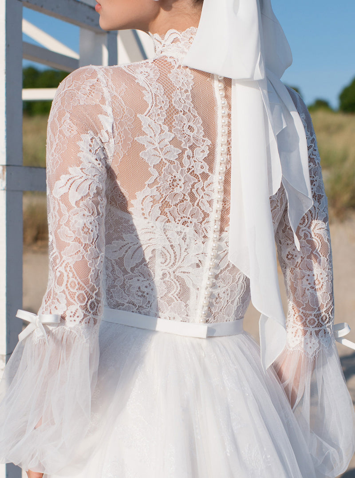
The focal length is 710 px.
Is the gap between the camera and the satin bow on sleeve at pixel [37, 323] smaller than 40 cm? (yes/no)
No.

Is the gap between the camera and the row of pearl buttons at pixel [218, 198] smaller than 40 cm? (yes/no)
No.

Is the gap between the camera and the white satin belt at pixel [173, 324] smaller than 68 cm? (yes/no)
No.

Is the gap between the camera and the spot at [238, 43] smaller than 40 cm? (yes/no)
No.

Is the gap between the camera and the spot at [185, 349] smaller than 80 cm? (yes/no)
No.

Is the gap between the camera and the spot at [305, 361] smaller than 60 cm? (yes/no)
No.

